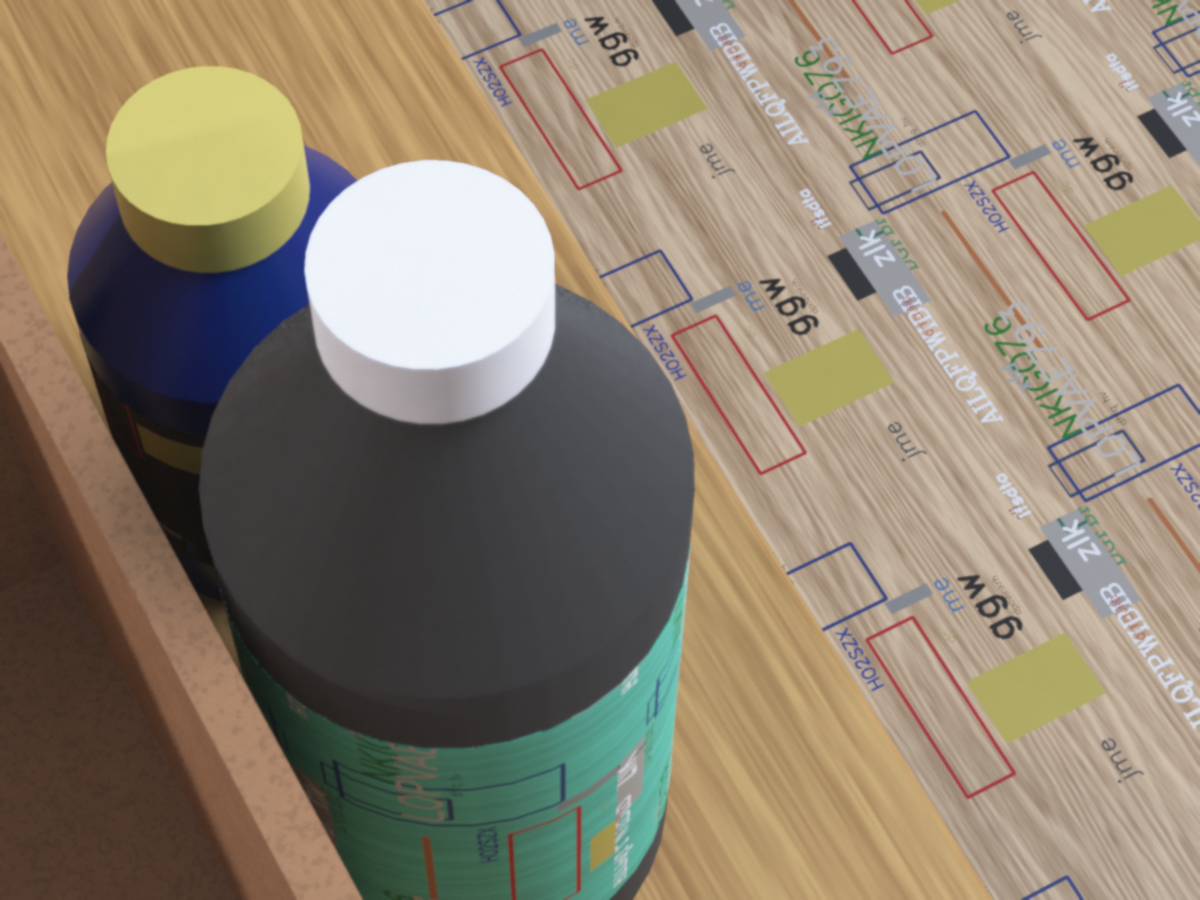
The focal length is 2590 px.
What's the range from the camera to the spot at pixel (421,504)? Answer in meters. The z-distance from the camera to the spot at pixel (421,504) is 0.327 m.
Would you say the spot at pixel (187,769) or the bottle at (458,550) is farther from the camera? Of the spot at pixel (187,769) and the bottle at (458,550), the more remote from the camera is the spot at pixel (187,769).
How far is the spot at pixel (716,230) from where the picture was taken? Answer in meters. The camera is separated from the spot at pixel (716,230) by 1.341 m.
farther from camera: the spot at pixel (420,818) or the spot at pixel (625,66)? In this photo, of the spot at pixel (420,818) and the spot at pixel (625,66), the more distant one is the spot at pixel (625,66).
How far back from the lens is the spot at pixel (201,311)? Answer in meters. Along the camera's viewing axis, the spot at pixel (201,311) is 0.406 m out.
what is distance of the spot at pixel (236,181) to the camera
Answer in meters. The distance from the camera to the spot at pixel (236,181) is 0.394 m.
